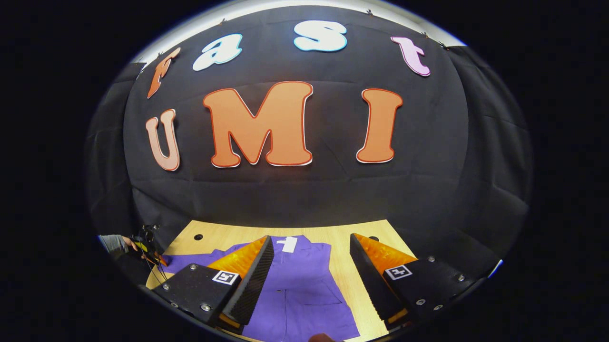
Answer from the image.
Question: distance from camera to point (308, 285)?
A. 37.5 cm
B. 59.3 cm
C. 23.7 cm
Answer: A

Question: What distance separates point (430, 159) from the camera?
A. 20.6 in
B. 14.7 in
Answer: A

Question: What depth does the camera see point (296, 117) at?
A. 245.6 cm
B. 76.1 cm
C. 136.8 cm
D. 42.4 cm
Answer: D

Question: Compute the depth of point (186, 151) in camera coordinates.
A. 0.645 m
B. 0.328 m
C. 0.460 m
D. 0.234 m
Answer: C

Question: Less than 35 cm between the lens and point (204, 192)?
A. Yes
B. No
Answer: B

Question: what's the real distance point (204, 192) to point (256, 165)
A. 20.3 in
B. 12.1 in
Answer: B

